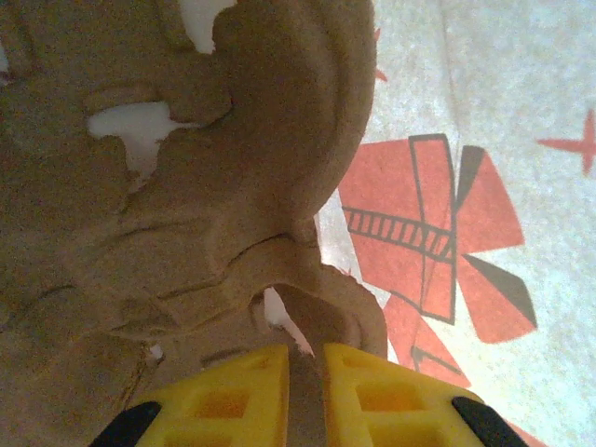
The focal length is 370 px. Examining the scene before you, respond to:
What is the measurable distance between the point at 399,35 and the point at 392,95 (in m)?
0.018

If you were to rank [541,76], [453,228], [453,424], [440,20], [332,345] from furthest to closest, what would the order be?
1. [453,228]
2. [541,76]
3. [440,20]
4. [332,345]
5. [453,424]

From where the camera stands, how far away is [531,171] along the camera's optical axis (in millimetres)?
158

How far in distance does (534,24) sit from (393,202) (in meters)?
0.077

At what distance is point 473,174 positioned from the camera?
15.0cm

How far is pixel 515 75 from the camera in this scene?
13.2 centimetres

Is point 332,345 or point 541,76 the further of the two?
point 541,76

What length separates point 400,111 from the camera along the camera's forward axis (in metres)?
0.127

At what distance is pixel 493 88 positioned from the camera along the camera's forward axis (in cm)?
13.3

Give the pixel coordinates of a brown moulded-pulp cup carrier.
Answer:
[168, 205]

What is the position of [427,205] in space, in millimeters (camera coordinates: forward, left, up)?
(152, -54, 7)

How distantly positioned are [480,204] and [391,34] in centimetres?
8.5

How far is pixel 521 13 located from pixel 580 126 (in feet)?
0.203

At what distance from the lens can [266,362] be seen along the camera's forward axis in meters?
0.078

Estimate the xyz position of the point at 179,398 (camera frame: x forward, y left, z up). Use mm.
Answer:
(64, 21, -31)

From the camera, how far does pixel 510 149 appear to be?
5.86 inches

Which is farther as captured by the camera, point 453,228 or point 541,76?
point 453,228

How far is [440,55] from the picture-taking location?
0.396ft
